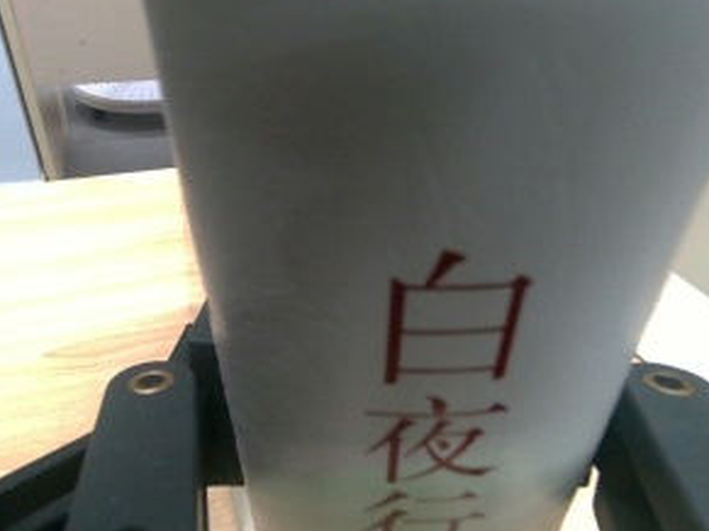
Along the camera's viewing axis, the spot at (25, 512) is 0.062 m out.
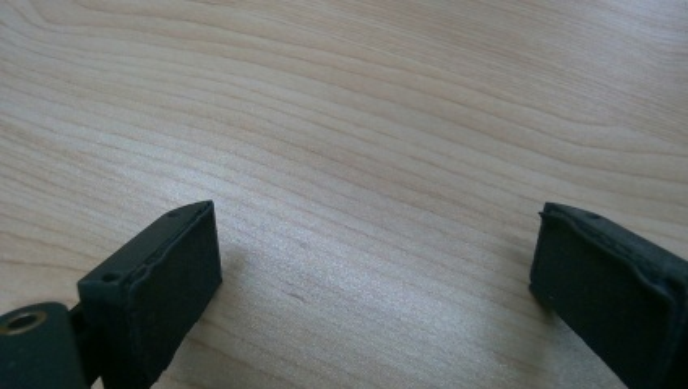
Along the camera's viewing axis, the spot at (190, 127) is 0.123 m out.
